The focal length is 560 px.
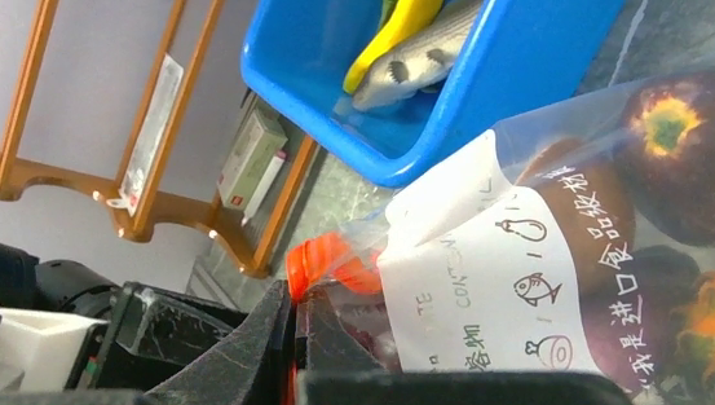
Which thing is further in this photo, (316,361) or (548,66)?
(548,66)

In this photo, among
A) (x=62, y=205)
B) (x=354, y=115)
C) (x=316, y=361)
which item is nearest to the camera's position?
(x=316, y=361)

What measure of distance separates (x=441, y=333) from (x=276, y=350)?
0.049 meters

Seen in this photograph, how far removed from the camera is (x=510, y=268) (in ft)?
0.462

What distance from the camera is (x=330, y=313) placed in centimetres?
12.3

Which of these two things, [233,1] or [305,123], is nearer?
[305,123]

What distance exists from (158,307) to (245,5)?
1.730 feet

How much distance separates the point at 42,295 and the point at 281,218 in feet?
1.266

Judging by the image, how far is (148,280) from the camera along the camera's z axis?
809 mm

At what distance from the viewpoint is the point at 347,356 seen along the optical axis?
0.308 feet

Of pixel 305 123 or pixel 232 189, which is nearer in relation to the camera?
pixel 305 123

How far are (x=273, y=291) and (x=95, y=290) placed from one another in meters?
0.161

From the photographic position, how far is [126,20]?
2.151ft

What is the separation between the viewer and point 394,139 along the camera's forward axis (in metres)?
0.495

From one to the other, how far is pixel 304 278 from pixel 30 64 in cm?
50.5

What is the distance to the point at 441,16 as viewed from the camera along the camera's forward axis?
0.488m

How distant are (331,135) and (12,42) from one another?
1.540 feet

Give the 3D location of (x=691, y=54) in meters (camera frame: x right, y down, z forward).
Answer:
(0.194, -0.086, 0.342)

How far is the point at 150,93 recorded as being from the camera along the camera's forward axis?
65.5 centimetres

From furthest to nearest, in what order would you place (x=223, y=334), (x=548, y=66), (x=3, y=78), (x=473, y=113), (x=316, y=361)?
(x=3, y=78) → (x=548, y=66) → (x=473, y=113) → (x=223, y=334) → (x=316, y=361)

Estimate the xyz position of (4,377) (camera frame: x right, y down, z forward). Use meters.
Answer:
(-0.111, 0.055, 0.166)

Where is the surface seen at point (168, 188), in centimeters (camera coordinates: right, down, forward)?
(-24.7, -1.9, 71.9)

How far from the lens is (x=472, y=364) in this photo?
13.5cm
